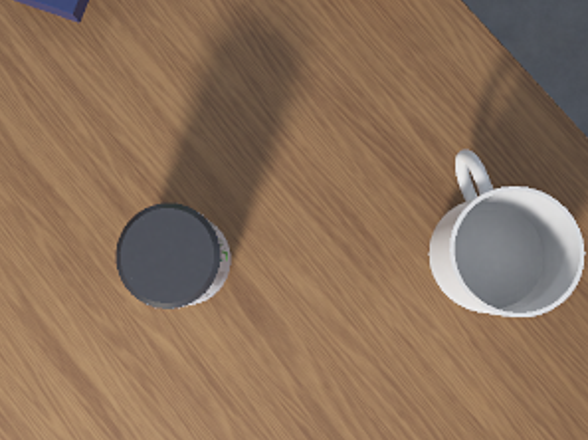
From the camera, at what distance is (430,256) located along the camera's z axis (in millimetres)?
661

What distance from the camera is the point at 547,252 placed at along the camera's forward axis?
65.4 centimetres

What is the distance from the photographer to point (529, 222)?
666 mm

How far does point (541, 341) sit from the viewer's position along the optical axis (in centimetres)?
66.3

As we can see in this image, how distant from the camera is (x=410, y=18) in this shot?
0.682 metres

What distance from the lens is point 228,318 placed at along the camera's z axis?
2.171 feet

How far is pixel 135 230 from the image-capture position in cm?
55.6

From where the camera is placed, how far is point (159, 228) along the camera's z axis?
0.556 metres

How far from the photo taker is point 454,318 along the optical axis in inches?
26.12
